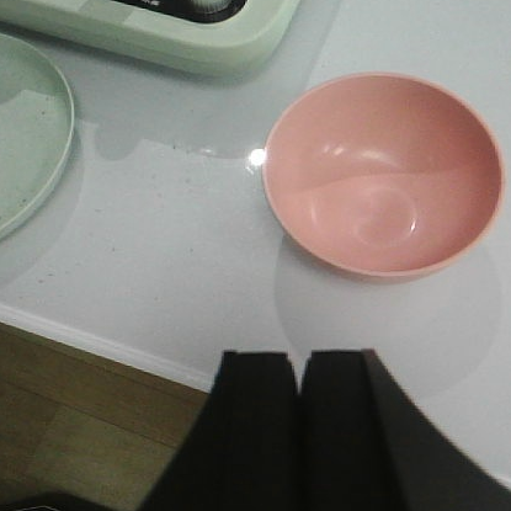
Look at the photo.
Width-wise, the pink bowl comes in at 0.132 meters.
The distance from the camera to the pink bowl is 0.392 meters.
